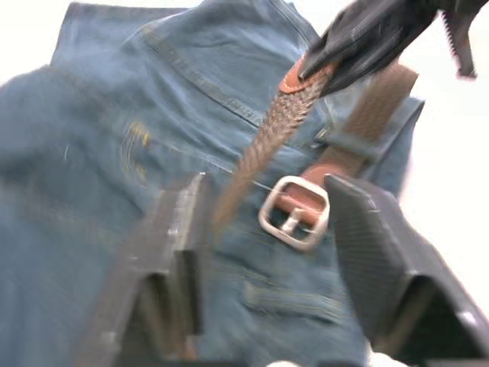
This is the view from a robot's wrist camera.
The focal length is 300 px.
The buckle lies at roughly 19.2 cm from the camera.
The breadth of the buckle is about 4.6 cm.
